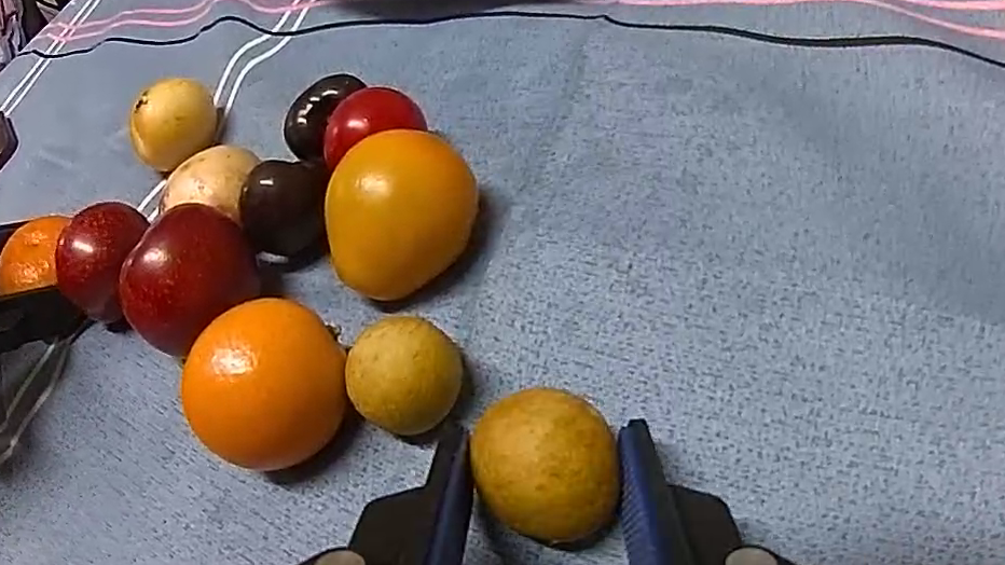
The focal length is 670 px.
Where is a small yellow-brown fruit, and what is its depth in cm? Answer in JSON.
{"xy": [546, 479], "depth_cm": 10.6}
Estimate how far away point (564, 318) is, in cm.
15.1
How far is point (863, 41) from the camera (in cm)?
17.6
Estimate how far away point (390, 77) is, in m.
0.234
